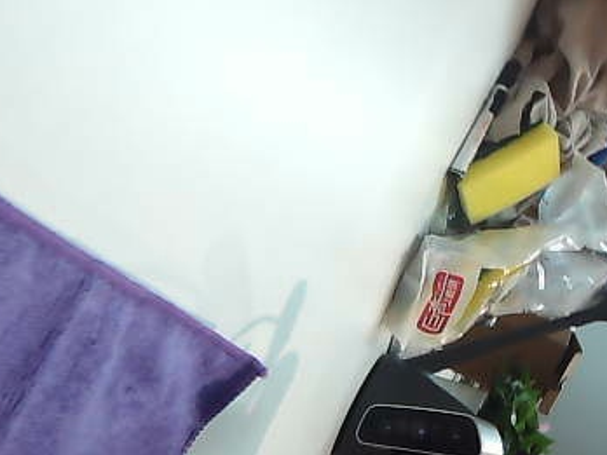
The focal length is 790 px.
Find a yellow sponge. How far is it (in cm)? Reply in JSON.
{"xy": [510, 171], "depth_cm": 78.8}
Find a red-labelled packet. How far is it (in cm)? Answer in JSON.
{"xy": [445, 298], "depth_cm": 77.9}
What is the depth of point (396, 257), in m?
0.732
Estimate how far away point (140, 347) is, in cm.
28.8
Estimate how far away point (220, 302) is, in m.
0.357
